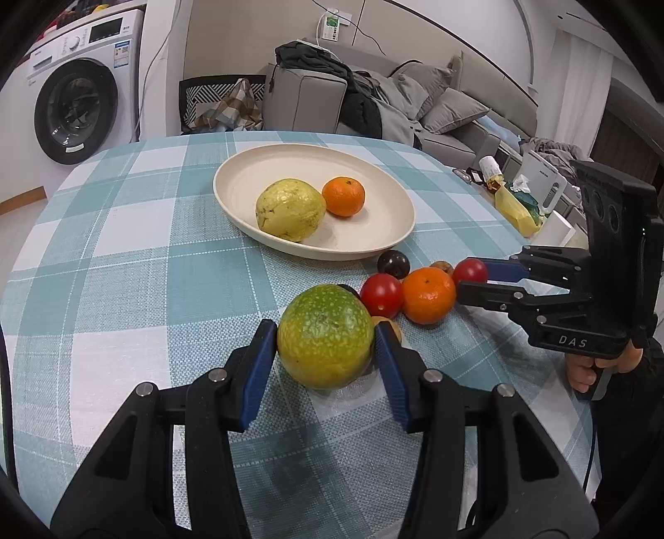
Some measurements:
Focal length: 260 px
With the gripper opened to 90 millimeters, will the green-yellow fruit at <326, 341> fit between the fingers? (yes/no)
yes
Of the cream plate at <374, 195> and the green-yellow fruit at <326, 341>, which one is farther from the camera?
the cream plate
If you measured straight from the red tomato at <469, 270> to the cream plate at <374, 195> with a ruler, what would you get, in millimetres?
152 millimeters
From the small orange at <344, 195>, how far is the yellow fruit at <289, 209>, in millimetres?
66 millimeters
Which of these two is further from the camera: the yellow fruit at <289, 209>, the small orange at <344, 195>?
the small orange
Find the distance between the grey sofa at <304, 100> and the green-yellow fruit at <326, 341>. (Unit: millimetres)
915 millimeters
